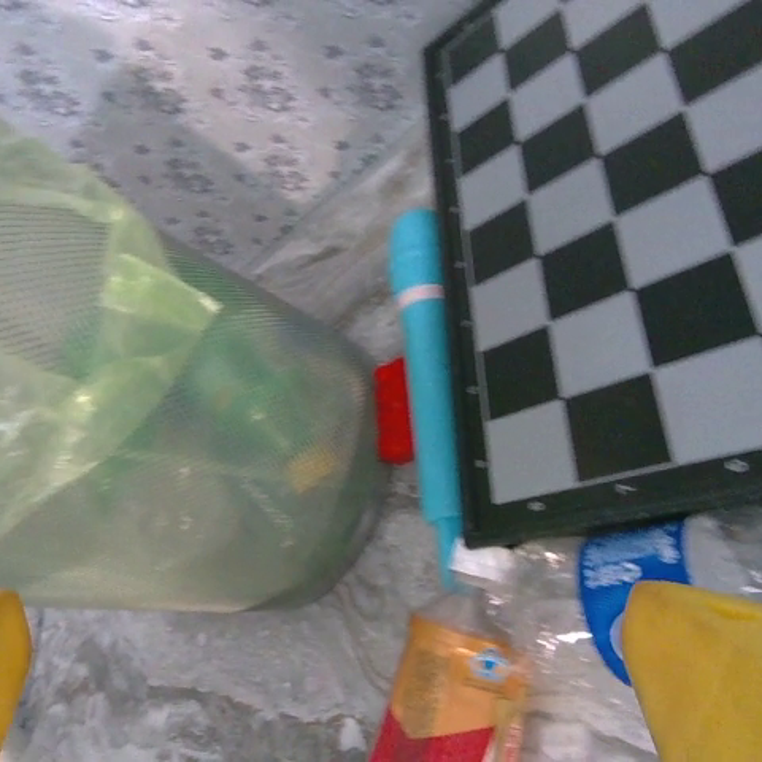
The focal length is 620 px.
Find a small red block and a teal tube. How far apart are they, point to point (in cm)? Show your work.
Small red block: pixel (392, 410), depth ≈ 38.7 cm
Teal tube: pixel (421, 381), depth ≈ 35.7 cm
Difference in the image plane ≈ 2.2 cm
Depth difference = 38.7 - 35.7 = 3.0 cm
Total distance = √(difference in the image plane² + depth difference²) = √(2.2² + 3.0²) = 3.7 cm
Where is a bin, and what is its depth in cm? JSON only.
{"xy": [96, 429], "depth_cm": 26.3}
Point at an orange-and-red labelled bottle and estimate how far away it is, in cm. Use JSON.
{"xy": [461, 683], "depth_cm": 26.0}
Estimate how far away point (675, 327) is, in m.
0.251
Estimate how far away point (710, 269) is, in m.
0.247
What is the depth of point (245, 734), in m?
0.425
